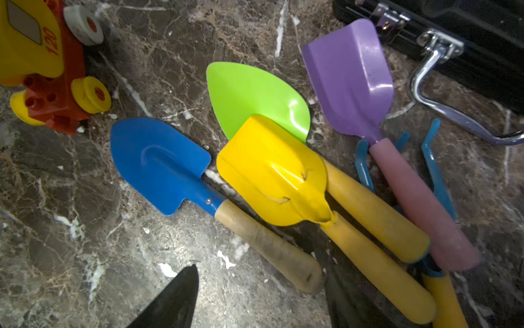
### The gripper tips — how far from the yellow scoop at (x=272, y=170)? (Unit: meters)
0.069 meters

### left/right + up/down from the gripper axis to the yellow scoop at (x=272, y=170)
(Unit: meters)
right: 0.009 meters; up: 0.023 meters

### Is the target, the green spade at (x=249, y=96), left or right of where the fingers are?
left

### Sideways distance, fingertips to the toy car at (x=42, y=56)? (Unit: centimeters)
left: 15.7 centimeters

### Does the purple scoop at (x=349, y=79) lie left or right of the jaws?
right

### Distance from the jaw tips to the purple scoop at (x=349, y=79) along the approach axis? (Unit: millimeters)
121 millimeters

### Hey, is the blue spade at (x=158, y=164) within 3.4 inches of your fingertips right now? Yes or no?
no

